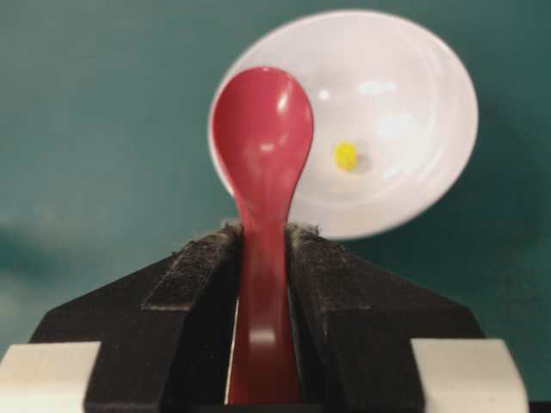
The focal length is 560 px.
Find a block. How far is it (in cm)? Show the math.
Location: (346, 155)
Endpoints: (346, 142), (346, 170)
Span in pixels = 170 - 142 = 28 px
Real span: about 1.8 cm
Depth = focal length * real span / span in pixels = 560 * 1.8 / 28 = 36.0 cm
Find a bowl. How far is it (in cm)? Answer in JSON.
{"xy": [405, 120], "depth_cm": 36.2}
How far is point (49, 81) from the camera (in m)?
0.465
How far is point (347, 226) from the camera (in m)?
0.306
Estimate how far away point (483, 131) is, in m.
0.375
